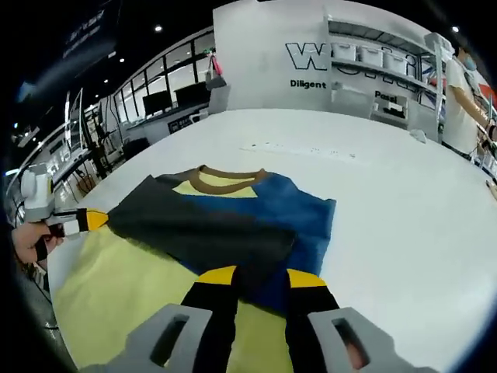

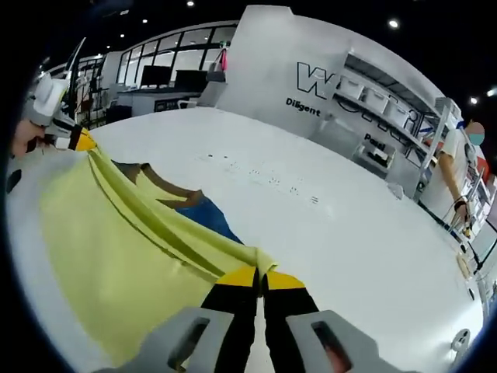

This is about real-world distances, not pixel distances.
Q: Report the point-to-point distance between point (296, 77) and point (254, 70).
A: Approximately 0.64 meters.
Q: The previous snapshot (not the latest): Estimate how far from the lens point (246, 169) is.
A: It's 0.29 meters away.
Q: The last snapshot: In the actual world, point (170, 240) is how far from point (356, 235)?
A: My estimate is 0.28 meters.
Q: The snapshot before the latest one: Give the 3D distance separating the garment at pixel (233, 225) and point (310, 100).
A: ~2.51 meters
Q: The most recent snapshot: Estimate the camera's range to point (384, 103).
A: 1.23 meters or so.
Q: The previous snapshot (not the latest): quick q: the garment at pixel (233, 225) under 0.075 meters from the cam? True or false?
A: false
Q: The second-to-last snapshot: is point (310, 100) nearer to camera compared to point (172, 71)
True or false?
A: true
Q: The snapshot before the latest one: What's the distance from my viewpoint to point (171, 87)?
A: I'd say 3.12 meters.
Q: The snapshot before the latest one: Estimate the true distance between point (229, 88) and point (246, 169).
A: Straight line: 1.91 meters.
